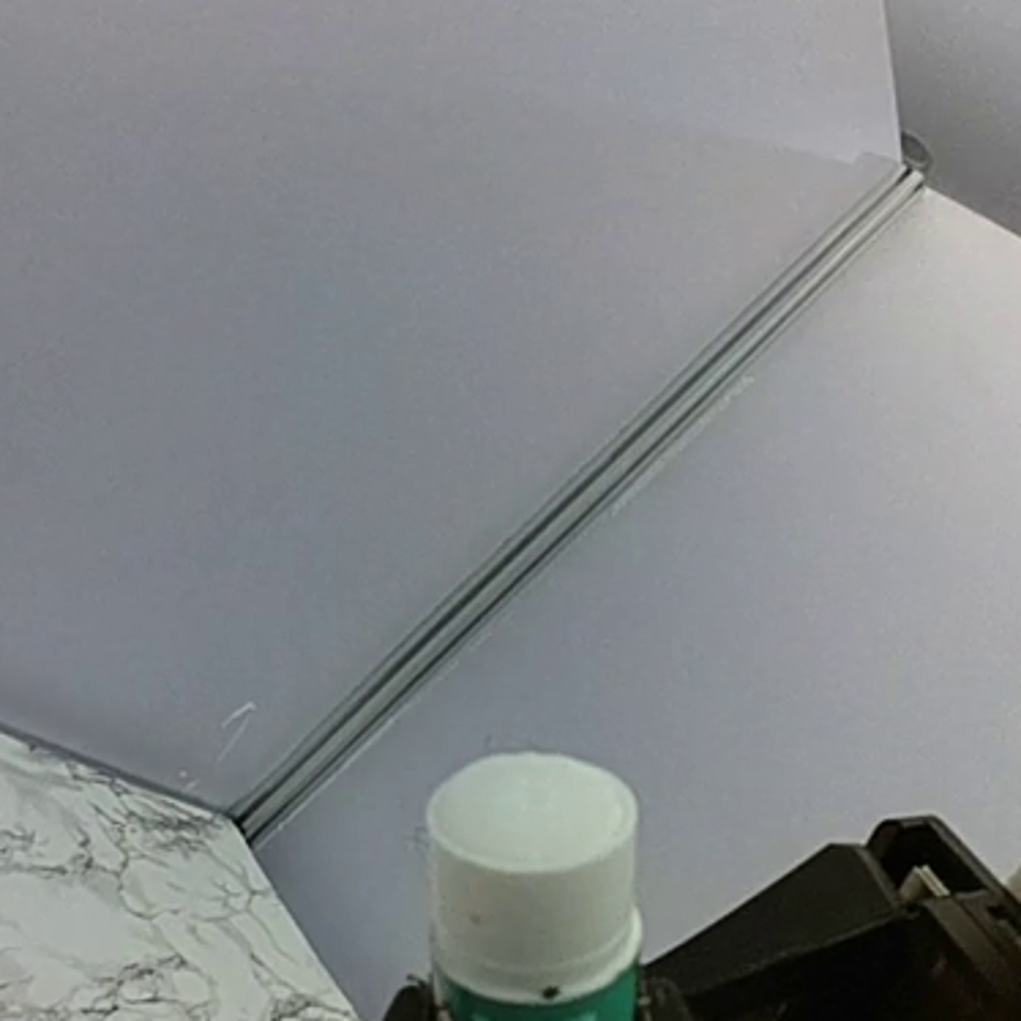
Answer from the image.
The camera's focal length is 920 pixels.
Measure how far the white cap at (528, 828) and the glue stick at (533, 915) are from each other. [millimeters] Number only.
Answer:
7
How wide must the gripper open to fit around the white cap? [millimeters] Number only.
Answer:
16
